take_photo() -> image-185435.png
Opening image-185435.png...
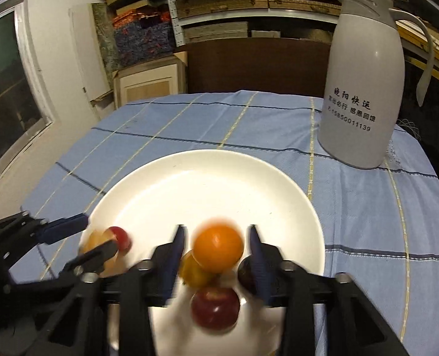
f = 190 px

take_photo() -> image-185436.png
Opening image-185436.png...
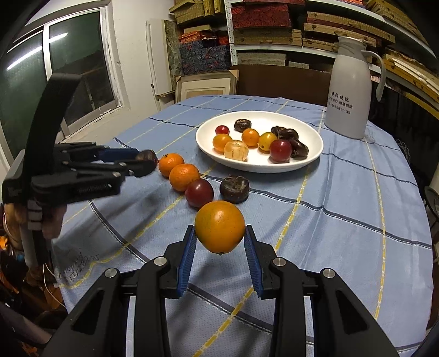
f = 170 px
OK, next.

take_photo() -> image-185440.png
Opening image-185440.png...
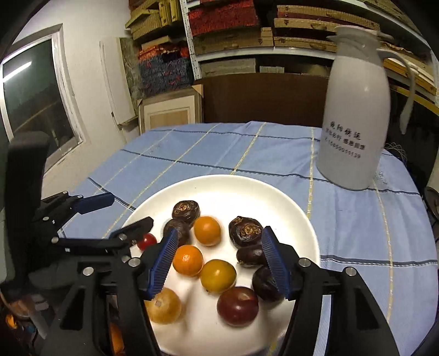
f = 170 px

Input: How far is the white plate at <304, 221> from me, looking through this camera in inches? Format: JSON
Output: {"value_in": 7.3}
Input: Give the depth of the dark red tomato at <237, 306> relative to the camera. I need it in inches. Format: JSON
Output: {"value_in": 4.6}
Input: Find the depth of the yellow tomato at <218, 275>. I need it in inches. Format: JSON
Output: {"value_in": 5.8}
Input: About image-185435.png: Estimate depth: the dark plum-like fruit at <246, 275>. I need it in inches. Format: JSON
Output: {"value_in": 5.2}
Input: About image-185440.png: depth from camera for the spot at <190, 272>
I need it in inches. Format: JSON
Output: {"value_in": 6.5}
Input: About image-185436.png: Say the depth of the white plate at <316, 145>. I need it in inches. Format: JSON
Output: {"value_in": 11.1}
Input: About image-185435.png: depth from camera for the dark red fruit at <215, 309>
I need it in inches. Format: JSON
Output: {"value_in": 4.3}
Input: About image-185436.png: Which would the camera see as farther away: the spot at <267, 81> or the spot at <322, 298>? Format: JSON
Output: {"value": "spot at <267, 81>"}
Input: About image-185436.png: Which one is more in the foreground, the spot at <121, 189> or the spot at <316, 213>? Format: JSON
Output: {"value": "spot at <316, 213>"}
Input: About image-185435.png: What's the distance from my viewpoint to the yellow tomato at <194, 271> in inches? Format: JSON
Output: {"value_in": 5.4}
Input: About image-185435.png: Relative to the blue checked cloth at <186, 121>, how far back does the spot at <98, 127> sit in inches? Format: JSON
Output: {"value_in": 2.8}
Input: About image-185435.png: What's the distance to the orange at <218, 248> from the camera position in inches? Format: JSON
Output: {"value_in": 3.8}
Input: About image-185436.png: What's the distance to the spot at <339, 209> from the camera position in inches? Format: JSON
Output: {"value_in": 7.7}
